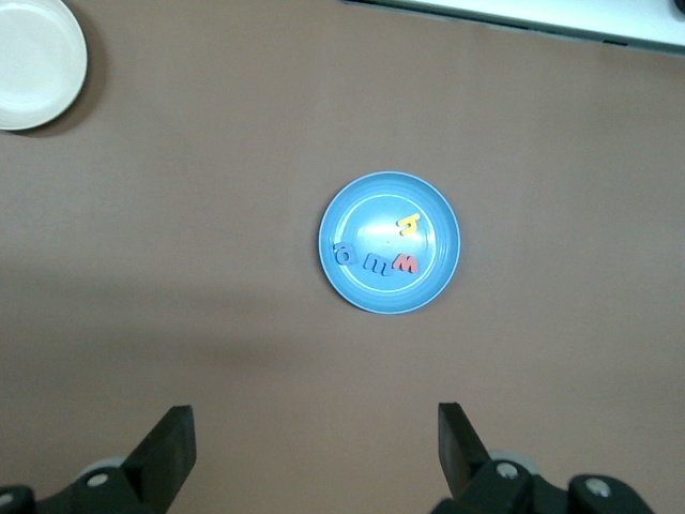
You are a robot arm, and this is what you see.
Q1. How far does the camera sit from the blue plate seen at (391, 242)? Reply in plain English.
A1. The blue plate seen at (391, 242) lies at roughly 592 millimetres from the camera.

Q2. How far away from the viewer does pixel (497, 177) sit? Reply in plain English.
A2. Pixel (497, 177) has a depth from the camera of 605 millimetres.

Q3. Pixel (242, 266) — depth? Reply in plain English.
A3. The distance from the camera to pixel (242, 266) comes out to 584 millimetres.

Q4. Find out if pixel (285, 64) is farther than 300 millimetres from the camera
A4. Yes.

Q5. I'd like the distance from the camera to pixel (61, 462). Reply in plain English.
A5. Pixel (61, 462) has a depth from the camera of 573 millimetres.

